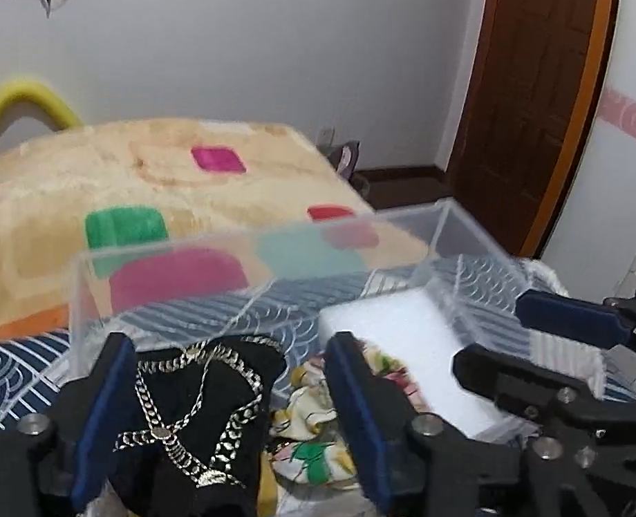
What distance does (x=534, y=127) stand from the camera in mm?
1810

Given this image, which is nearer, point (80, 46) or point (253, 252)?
point (253, 252)

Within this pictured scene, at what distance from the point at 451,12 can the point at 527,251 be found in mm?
1323

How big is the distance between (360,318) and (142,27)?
1.371 meters

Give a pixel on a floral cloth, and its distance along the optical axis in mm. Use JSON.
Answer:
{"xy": [312, 435], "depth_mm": 204}

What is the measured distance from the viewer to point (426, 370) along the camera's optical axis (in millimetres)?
237

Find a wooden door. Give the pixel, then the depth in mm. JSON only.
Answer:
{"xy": [536, 17], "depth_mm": 1612}

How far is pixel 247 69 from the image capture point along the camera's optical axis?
1499 mm

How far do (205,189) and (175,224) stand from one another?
13.6cm

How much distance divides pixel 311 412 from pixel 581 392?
13.7 centimetres

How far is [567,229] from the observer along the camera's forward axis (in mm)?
1233

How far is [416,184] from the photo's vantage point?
7.615 feet

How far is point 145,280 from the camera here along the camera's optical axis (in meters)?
0.229

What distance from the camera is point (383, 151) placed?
215.0cm

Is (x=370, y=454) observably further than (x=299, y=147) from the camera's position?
No

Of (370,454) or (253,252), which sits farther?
(253,252)

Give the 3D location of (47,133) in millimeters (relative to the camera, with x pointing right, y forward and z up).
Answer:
(-911, 1194, 428)

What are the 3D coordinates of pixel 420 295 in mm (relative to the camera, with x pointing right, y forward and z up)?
(70, 282, -25)

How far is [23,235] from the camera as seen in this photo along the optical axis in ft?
1.381
